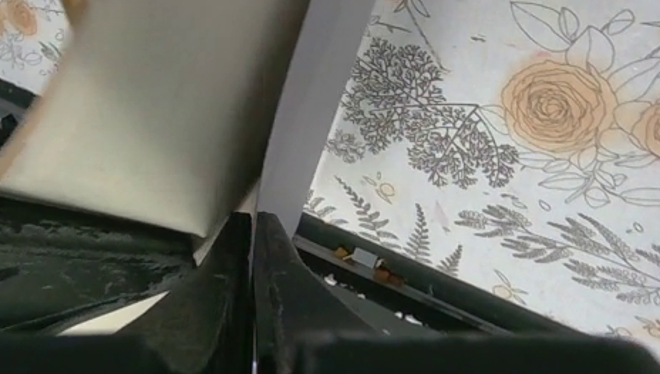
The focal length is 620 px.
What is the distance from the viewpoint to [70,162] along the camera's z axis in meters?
0.101

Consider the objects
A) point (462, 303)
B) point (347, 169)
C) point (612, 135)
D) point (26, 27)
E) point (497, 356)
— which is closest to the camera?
point (497, 356)

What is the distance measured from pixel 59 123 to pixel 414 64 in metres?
0.188

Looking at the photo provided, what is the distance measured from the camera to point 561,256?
28.3 centimetres

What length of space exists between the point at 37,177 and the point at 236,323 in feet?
0.146

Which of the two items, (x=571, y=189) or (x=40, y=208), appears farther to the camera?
(x=571, y=189)

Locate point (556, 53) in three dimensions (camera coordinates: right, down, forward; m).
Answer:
(0.082, -0.049, 0.232)

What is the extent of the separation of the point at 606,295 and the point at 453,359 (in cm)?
27.4

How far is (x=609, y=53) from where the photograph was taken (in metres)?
0.223

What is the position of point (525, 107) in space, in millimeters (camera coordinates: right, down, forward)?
(75, -32, 249)

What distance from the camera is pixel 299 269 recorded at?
106 mm

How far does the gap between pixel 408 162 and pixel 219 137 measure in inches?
7.04

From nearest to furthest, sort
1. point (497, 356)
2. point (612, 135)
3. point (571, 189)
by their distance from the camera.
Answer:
point (497, 356)
point (612, 135)
point (571, 189)

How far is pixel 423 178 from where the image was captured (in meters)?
0.293

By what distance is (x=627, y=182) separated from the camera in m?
0.249

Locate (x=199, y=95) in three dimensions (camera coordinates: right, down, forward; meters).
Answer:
(-0.024, -0.017, 0.112)

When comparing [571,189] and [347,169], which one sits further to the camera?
[347,169]

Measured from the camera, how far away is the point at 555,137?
0.251m

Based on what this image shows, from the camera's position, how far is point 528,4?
226 millimetres

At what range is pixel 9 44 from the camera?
0.391 m

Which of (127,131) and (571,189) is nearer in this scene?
(127,131)

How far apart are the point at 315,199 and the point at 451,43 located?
0.122 metres

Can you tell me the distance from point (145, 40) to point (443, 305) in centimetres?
27.4
